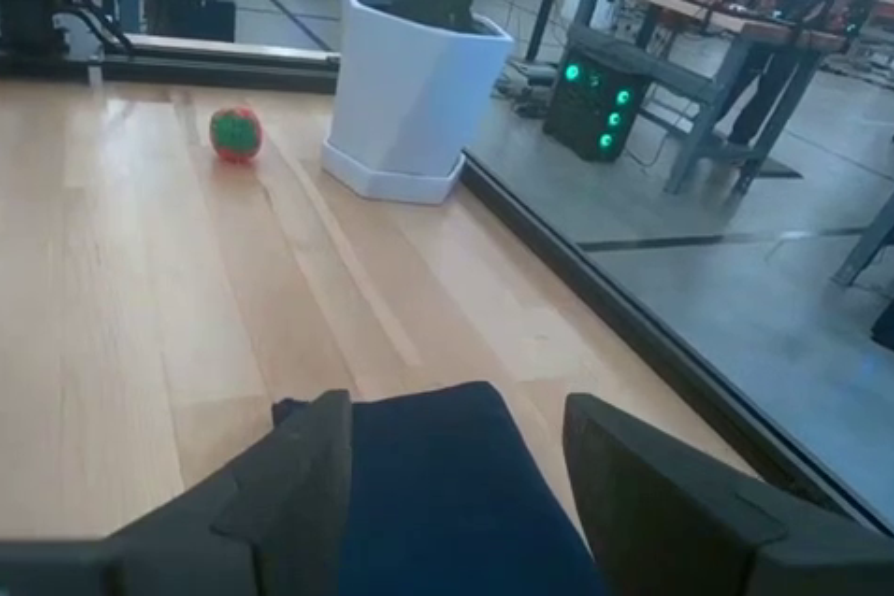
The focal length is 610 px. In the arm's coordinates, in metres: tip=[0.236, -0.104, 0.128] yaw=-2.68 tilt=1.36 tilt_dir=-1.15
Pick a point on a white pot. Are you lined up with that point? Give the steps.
White pot: at (421, 71)
Where the gripper would land if lowered straight down: below the picture
Error right in the picture ≈ 0.009 m
Error up in the picture ≈ 0.402 m
Picture right, in the arm's axes = (cos(yaw), sin(yaw)) = (cos(-2.68), sin(-2.68)) = (-0.895, -0.445)
Picture up, in the arm's axes = (-sin(yaw), cos(yaw)) = (0.445, -0.895)
Move = error right × picture right + error up × picture up = 0.009 × (-0.895, -0.445) + 0.402 × (0.445, -0.895) = (0.171, -0.364) m
New position = tip + move = (0.236, -0.104) + (0.171, -0.364) = (0.407, -0.468) m
Length of the move = √(0.171² + (-0.364)²) = 0.402 m
Lined up (within 0.02 m)? 0.402 ≥ 0.02, so no
